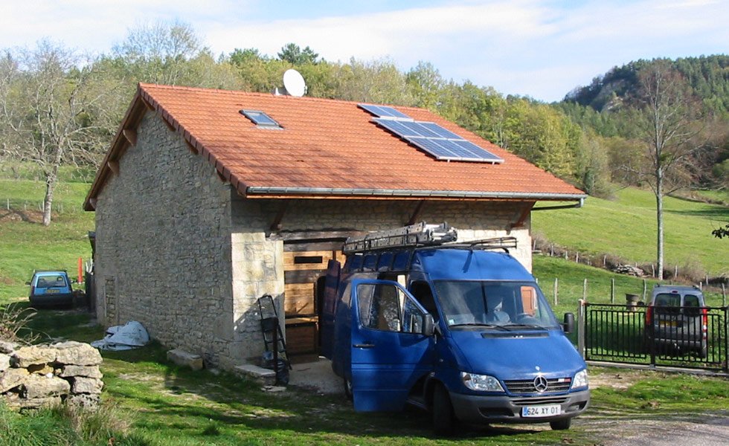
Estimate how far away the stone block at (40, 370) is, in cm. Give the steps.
Edges: (28, 371), (53, 368)
True size: about 30.9 cm
Size in pixels = sqrt((53 - 28)^2 + (371 - 368)^2) = 25 px
Focal length: about 720 px
Depth = focal length * true size / size in pixels = 720 * 30.9 / 25 = 889.9 cm
